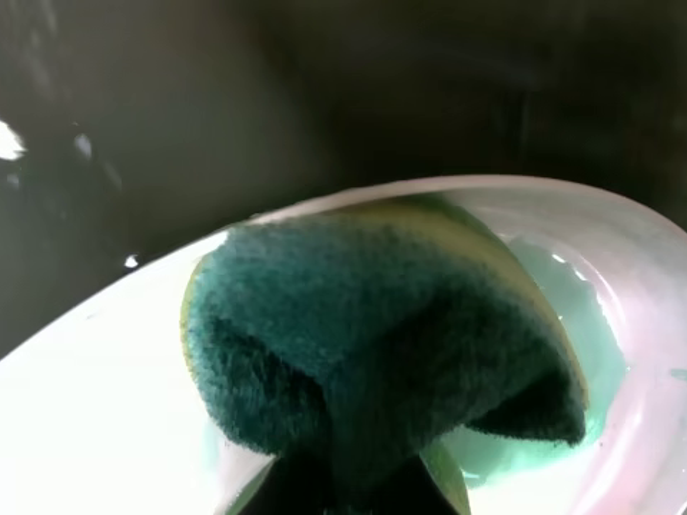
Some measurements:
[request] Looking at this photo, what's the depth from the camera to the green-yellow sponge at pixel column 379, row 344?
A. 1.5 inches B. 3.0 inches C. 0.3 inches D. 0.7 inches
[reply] B. 3.0 inches
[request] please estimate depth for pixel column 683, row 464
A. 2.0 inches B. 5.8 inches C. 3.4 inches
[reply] B. 5.8 inches
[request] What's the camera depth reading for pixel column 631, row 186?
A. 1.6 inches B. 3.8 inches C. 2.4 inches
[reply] B. 3.8 inches
